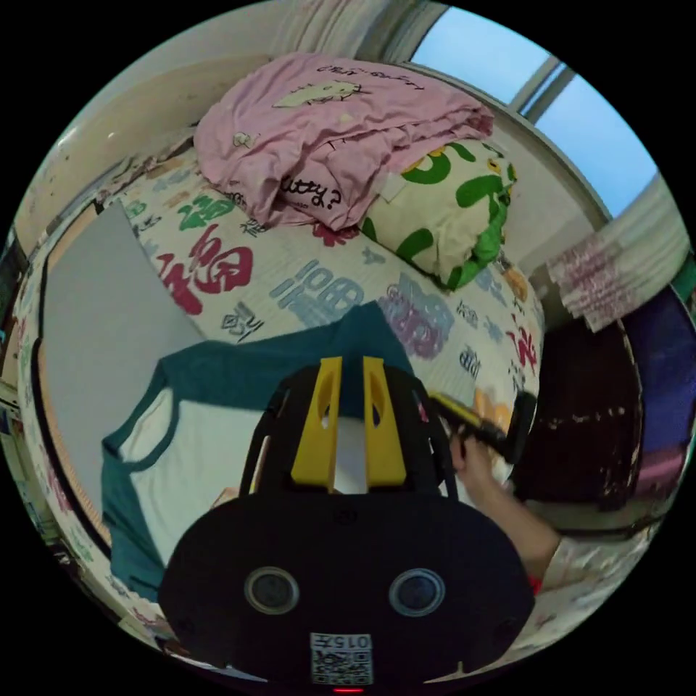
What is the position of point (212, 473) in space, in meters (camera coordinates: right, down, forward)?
(-0.265, 0.226, 0.296)

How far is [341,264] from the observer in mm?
546

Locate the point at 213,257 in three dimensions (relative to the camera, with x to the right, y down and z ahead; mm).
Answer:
(-368, -259, 437)

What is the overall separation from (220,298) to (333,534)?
0.517 metres

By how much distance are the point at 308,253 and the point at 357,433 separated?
48.5cm

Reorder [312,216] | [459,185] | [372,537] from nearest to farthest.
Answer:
[372,537], [459,185], [312,216]

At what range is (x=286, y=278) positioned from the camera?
483 millimetres

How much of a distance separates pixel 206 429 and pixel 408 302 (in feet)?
1.930

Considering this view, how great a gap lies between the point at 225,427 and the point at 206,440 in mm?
47

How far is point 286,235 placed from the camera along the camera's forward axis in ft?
1.734

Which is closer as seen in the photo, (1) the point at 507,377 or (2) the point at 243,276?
(2) the point at 243,276

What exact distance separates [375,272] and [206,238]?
52.3cm

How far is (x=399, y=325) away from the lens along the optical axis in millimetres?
527

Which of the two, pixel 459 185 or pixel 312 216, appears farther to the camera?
pixel 312 216

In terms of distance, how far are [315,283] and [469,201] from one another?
50.1 centimetres

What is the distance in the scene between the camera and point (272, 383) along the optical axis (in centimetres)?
37.6

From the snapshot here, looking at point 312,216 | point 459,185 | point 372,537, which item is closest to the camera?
point 372,537

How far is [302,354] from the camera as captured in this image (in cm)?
42.8

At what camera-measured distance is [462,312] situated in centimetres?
63.0

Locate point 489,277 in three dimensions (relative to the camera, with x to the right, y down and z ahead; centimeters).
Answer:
(66.8, -36.9, 80.3)

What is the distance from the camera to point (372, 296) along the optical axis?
1.753 feet

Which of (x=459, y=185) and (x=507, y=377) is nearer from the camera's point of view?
(x=459, y=185)

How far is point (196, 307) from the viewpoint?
1.289 ft
